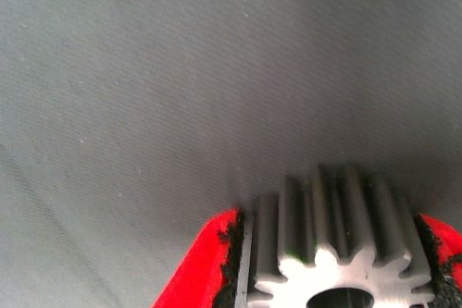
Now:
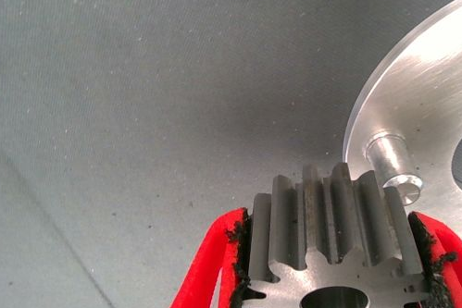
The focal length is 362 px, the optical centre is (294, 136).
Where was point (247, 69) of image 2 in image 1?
[458, 83]
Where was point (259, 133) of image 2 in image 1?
[441, 178]
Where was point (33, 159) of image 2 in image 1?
[87, 212]
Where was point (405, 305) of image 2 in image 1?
on the gripper
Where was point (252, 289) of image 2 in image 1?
on the gripper
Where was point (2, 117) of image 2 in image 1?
[43, 155]
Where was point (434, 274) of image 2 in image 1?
on the gripper
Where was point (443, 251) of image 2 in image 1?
on the gripper
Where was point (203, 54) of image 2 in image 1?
[392, 56]
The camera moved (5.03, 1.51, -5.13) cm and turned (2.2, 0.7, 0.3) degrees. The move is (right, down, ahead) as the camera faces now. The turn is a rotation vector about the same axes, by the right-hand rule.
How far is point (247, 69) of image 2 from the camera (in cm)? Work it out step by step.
In image 1: (458, 83)
Lens distortion: small
With the camera's turn undone = (458, 83) rotated by (-2.2, -0.7, -0.3) degrees = (452, 97)
Parallax in x = 452 - 247 = 205 px
Pixels from centre = 452 - 294 = 158 px
Depth = (focal length * move right - pixels from centre * move ahead) / parallax = (362 * 5.03 - 158 * (-5.13)) / 205 = (1820.86 - (-810.54)) / 205 = 2631.4 / 205 = 12.8 cm
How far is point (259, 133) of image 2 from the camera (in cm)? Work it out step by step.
In image 1: (441, 178)
Lens distortion: small
With the camera's turn undone = (441, 178) rotated by (-2.2, -0.7, -0.3) degrees = (437, 191)
Parallax in x = 437 - 259 = 178 px
Pixels from centre = 437 - 294 = 143 px
Depth = (focal length * move right - pixels from centre * move ahead) / parallax = (362 * 5.03 - 143 * (-5.13)) / 178 = (1820.86 - (-733.59)) / 178 = 2554.45 / 178 = 14.4 cm
